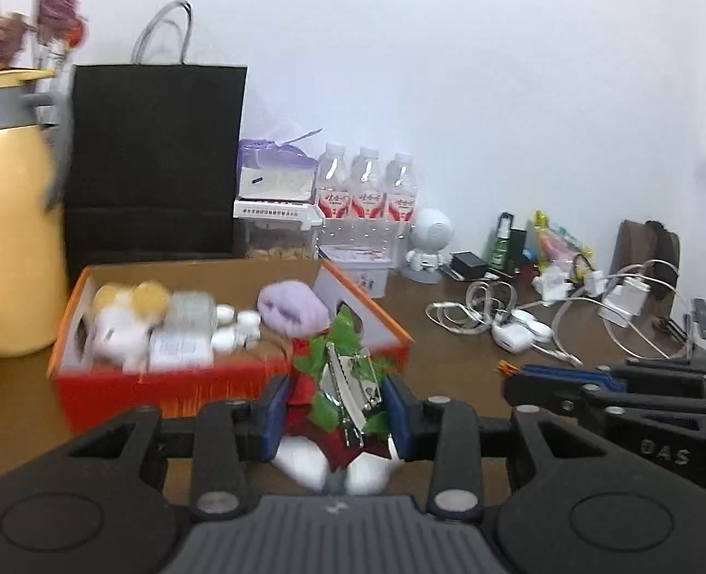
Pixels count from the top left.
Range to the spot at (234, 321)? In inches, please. 19.6
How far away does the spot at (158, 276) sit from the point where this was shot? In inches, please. 18.3
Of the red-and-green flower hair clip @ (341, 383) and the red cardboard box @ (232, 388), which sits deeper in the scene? red cardboard box
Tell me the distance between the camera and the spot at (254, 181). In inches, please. 19.4
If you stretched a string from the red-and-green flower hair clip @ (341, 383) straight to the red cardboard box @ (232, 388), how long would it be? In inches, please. 8.3
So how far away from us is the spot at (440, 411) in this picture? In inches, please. 3.9
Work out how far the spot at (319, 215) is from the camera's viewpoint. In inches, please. 23.1
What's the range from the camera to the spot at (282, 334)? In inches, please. 19.2
